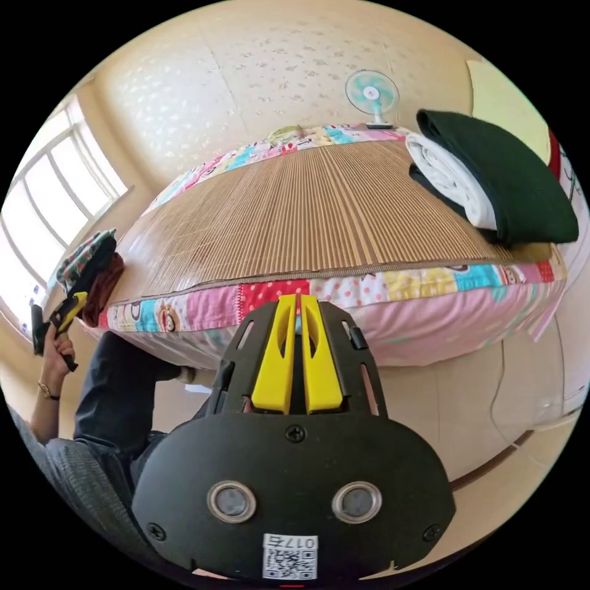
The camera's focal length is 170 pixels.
**Where in the image can you see the bed? If it isn't there, say "N/A".**
[381, 320]

